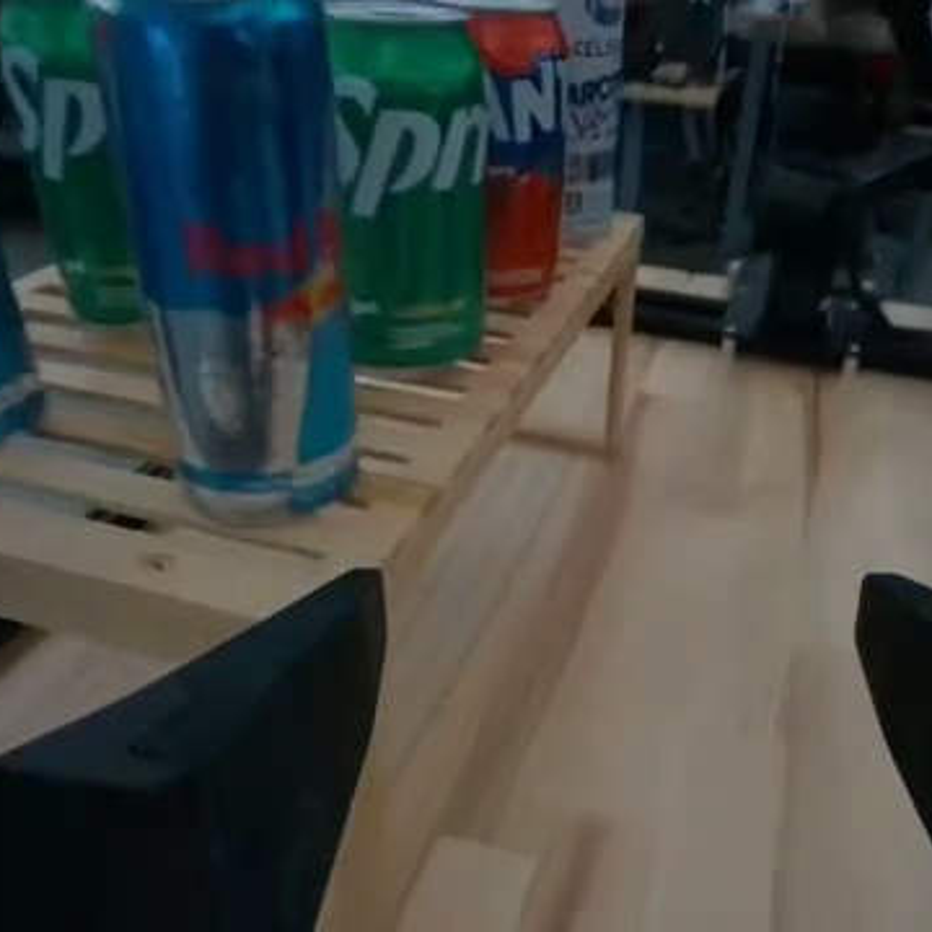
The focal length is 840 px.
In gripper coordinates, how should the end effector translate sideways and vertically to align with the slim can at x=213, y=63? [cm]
8.4 cm left, then 7.7 cm up
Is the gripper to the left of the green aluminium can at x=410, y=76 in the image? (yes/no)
no
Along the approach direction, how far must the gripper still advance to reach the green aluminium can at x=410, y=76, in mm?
187 mm
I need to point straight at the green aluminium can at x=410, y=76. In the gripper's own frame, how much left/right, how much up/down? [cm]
5.9 cm left, then 8.3 cm up
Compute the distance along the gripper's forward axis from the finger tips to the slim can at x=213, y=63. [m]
0.094 m
